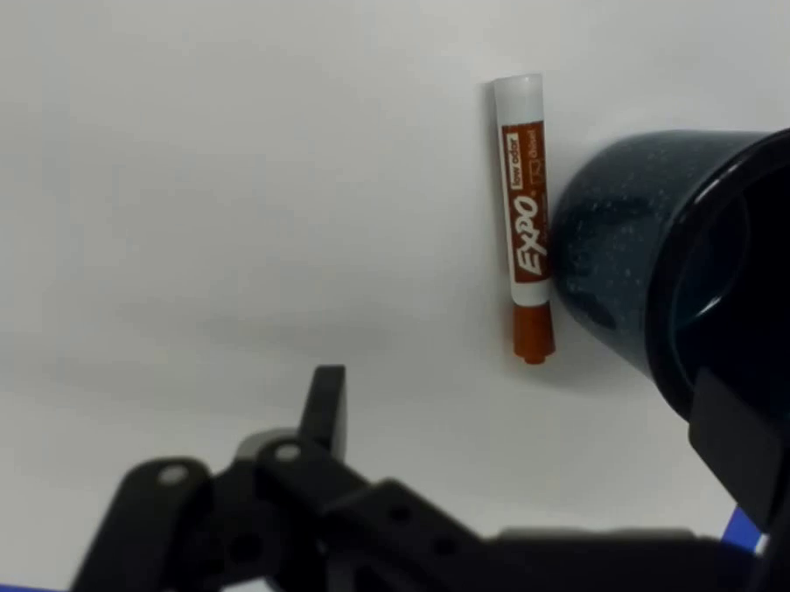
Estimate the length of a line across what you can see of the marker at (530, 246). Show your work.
True span ~ 12.3 cm
Endpoints: (516, 76), (540, 363)
Span in the image = sqrt((540 - 516)**2 + (363 - 76)**2) = 288 px
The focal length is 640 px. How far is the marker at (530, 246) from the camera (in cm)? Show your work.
Depth = focal length * true span / span in the image = 640 * 12.3 / 288 = 27.3 cm
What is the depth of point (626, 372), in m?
0.315
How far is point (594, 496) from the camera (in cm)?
33.4
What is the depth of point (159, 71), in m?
0.243
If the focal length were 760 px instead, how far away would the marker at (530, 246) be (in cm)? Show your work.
Depth = focal length * true span / span in the image = 760 * 12.3 / 288 = 32.5 cm
